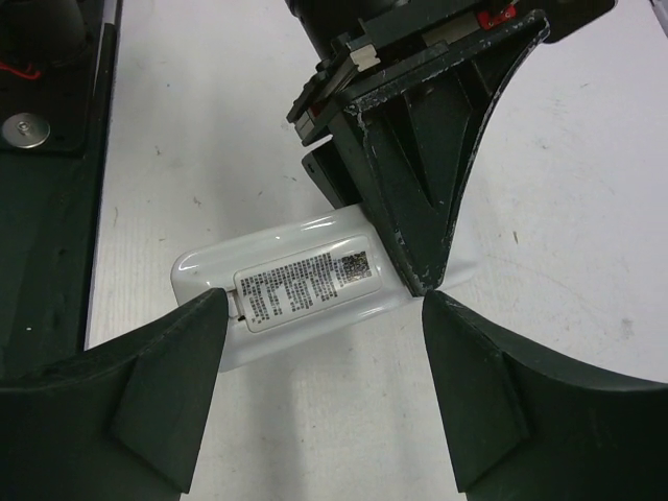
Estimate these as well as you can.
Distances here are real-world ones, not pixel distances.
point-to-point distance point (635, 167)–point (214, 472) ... 20.2 inches
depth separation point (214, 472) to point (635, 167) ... 8.1 inches
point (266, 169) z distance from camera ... 13.3 inches
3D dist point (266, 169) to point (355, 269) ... 7.8 inches
